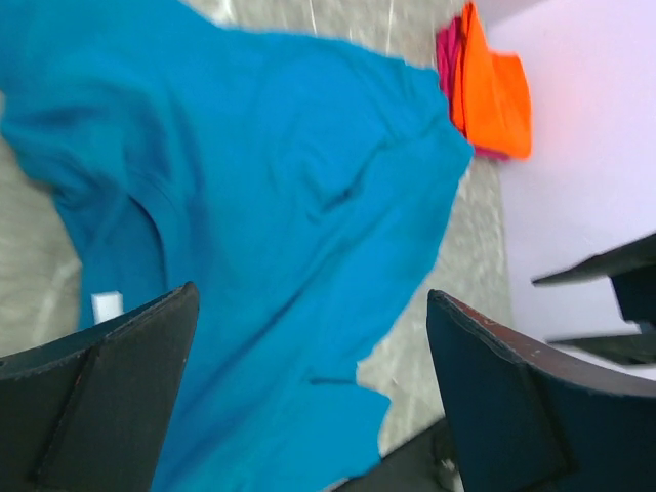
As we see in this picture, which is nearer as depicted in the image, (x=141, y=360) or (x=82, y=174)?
(x=141, y=360)

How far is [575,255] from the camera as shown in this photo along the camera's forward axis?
2.424ft

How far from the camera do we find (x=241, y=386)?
29.9 centimetres

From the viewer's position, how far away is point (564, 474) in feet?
0.215

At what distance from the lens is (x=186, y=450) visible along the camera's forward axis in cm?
26.6

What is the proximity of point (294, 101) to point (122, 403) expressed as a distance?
340mm

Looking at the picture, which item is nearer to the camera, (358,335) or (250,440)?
(250,440)

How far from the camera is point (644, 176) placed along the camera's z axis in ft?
2.206

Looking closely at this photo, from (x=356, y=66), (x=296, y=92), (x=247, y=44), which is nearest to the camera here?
(x=247, y=44)

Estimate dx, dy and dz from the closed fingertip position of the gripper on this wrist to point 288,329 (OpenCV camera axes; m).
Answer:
(-0.026, 0.049, 0.183)

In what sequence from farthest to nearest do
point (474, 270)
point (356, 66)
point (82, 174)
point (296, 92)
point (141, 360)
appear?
point (474, 270)
point (356, 66)
point (296, 92)
point (82, 174)
point (141, 360)

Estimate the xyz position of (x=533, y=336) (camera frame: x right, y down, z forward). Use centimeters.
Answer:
(41.1, 17.5, 79.1)

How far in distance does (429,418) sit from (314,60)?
1.506ft

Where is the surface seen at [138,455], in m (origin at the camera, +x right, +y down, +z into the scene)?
(-0.049, 0.054, 0.104)

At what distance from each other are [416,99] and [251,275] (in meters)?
0.384

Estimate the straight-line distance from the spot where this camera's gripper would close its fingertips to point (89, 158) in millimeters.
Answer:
150

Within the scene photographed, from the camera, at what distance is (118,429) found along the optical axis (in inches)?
3.71

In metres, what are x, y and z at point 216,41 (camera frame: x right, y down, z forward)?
(-0.088, -0.166, 0.319)

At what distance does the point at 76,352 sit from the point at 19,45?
0.217m

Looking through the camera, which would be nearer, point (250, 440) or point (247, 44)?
point (250, 440)

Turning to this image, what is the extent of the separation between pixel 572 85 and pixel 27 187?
2.820 feet

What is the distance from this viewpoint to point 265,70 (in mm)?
356

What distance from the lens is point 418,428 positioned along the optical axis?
505mm

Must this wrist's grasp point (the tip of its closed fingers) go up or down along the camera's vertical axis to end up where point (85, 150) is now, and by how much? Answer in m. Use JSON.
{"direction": "up", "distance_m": 0.070}

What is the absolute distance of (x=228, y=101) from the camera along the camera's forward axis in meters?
0.321

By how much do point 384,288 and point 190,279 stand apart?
0.827ft

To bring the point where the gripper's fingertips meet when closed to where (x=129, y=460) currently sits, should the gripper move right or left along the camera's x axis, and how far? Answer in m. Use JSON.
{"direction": "left", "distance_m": 0.044}
